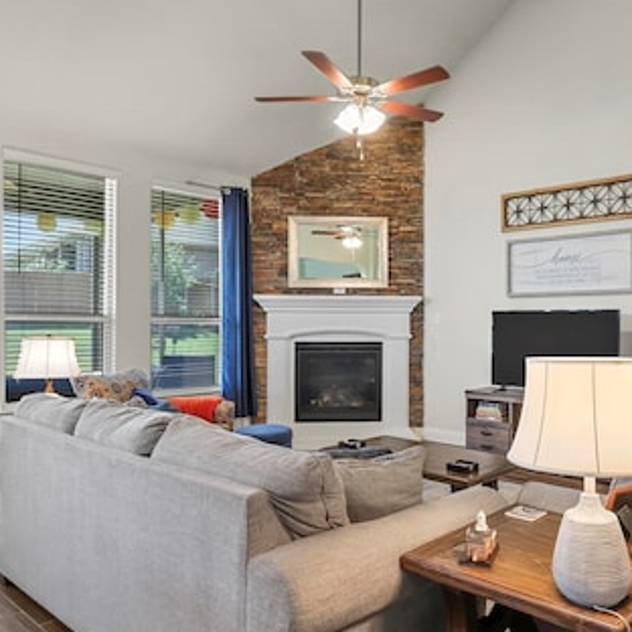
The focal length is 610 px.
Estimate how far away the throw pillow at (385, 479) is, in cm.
195.9
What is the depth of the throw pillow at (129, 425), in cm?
227.1
